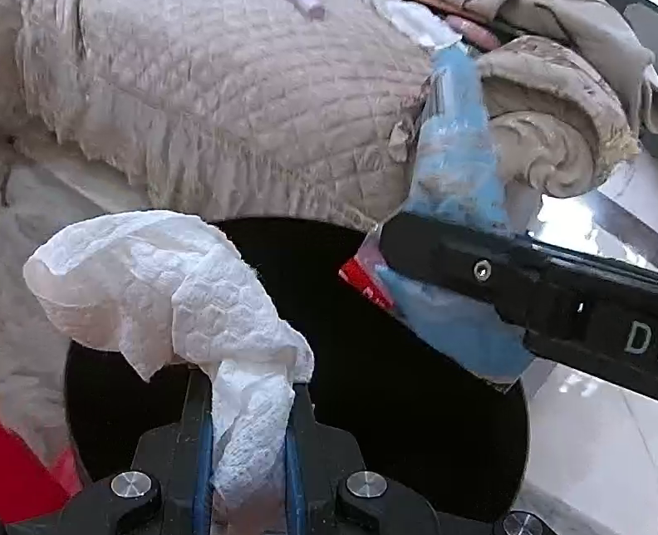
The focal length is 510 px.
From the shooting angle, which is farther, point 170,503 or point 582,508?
point 582,508

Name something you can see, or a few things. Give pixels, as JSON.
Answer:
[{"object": "black bin", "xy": [452, 430]}]

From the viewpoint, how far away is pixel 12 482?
0.431 ft

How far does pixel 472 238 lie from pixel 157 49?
30.27 inches

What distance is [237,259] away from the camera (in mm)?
120

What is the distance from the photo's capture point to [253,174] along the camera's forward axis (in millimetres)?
740

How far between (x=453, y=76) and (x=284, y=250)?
15.6 cm

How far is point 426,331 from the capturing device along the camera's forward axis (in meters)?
0.161

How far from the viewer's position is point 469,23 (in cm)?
81.1

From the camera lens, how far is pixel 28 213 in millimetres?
876

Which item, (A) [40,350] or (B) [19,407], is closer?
(B) [19,407]

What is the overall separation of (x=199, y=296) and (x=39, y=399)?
68.2 cm

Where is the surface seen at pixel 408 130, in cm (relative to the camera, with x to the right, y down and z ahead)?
(10.3, -17.0, 62.4)

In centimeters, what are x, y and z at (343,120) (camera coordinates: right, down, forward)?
(2.2, -18.9, 64.5)

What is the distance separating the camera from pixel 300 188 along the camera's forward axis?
0.702 meters

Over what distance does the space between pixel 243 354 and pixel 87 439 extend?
99 millimetres

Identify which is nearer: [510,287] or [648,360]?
[648,360]

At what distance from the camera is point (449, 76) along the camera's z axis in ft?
0.504
